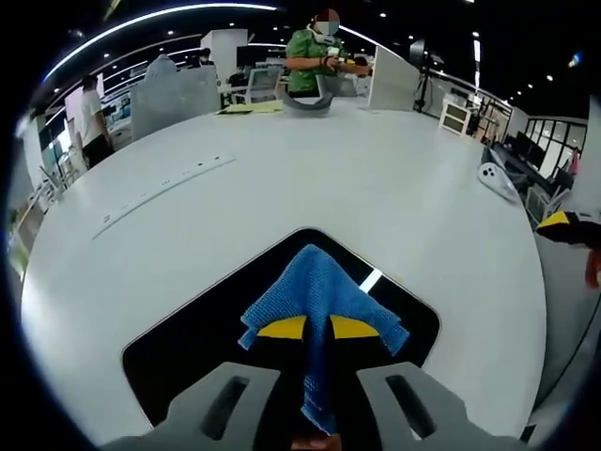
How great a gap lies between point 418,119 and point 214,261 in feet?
3.920

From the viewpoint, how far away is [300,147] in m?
0.359

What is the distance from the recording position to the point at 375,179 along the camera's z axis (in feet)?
0.935

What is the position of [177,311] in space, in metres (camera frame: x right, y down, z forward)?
(-0.104, 0.063, 0.118)

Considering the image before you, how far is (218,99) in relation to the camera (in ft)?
2.381

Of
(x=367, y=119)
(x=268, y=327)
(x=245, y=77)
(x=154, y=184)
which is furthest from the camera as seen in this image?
(x=245, y=77)

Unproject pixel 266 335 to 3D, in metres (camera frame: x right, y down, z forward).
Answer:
(-0.022, 0.051, 0.085)

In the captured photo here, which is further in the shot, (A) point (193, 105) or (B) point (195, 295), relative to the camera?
(A) point (193, 105)

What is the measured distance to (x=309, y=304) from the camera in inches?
4.62

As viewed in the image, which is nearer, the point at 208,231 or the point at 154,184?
the point at 208,231

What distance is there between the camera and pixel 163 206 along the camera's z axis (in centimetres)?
21.6

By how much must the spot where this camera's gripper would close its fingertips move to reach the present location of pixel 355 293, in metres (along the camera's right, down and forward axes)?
(0.032, -0.007, 0.004)

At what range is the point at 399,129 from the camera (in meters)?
0.584

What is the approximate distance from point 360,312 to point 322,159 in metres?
0.267

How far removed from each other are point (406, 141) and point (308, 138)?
0.285 meters

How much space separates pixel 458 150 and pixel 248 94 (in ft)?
7.485

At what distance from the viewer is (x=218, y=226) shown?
0.637 ft

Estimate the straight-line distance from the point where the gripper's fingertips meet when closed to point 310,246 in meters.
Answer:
0.044

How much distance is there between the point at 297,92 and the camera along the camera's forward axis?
118.4 centimetres

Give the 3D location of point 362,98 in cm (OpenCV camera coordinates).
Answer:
(39.7, -103.0, 127.7)

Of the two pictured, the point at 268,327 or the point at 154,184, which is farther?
the point at 154,184

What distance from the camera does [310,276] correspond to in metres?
0.130

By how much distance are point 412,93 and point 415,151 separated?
1111 mm

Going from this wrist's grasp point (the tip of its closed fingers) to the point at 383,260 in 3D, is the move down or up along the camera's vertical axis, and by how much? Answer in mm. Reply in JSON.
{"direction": "up", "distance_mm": 22}

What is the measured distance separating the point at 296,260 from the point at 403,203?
18.2 cm

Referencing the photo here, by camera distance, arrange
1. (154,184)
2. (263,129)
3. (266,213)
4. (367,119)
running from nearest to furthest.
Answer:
(266,213) → (154,184) → (263,129) → (367,119)

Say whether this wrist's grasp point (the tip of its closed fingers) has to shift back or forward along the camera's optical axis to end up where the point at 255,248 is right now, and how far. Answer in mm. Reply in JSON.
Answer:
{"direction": "forward", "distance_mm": 53}
